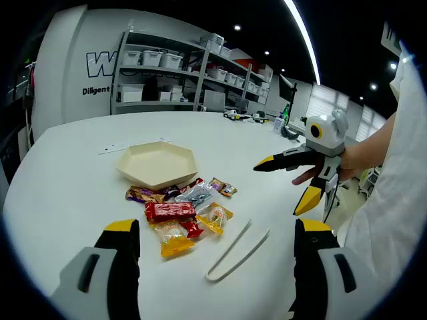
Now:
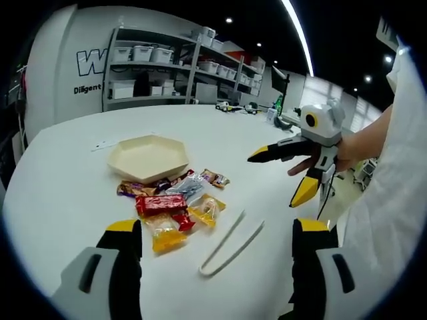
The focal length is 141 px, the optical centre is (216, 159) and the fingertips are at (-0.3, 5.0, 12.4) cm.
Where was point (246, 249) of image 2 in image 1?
[251, 257]
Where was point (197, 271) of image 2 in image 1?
[204, 276]
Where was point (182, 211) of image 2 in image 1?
[191, 219]
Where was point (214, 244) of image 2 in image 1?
[221, 251]
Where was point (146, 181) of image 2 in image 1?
[155, 188]
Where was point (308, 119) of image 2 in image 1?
[313, 129]
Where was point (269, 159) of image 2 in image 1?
[275, 168]
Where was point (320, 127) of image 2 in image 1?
[324, 138]
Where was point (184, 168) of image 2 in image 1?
[193, 176]
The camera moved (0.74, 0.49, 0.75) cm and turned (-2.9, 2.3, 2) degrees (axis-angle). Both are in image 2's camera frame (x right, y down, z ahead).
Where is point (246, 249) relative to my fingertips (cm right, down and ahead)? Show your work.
Match in image 1: (251, 257)
Lens distortion: too large to triangulate
Depth by eye ~ 18.7 cm
Right of the camera ~ 4.7 cm
Down from the camera ~ 14.3 cm
From the fingertips = (right, down, depth) - fingertips = (4.7, 14.3, 18.7) - (-0.3, 5.0, 12.4) = (5.0, 9.3, 6.3) cm
If I closed now, would that point be between the fingertips? no
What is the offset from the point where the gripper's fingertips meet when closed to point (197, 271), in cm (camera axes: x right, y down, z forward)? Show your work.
Match in image 1: (204, 276)
Lens distortion: too large to triangulate
Depth by eye ~ 14.5 cm
Right of the camera ~ -2.5 cm
Down from the camera ~ 15.0 cm
From the fingertips = (right, down, depth) - fingertips = (-2.5, 15.0, 14.5) - (-0.3, 5.0, 12.4) = (-2.2, 10.0, 2.1) cm
If I closed now, would that point be between the fingertips? no
